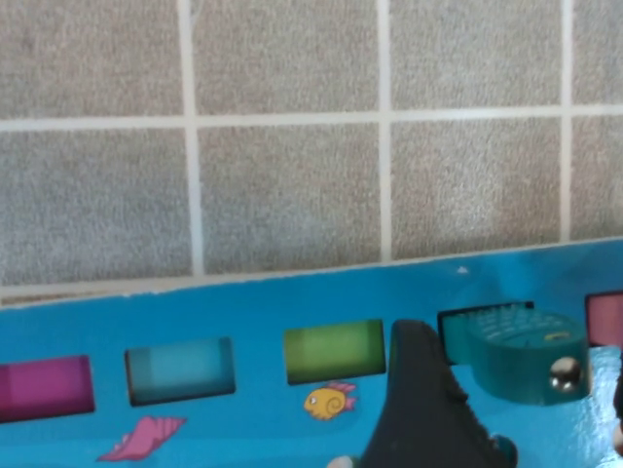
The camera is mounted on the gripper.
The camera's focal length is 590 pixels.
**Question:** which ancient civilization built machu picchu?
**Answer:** the inca

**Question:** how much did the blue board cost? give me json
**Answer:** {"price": null, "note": "can't tell from the photo"}

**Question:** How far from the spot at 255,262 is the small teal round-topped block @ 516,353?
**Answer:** 2.6 inches

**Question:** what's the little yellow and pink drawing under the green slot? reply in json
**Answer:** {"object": "cartoon fish"}

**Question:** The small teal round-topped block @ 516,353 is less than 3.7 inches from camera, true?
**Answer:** No

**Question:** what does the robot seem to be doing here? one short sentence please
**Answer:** it seems to be fitting a piece into a slot on a colorful board.

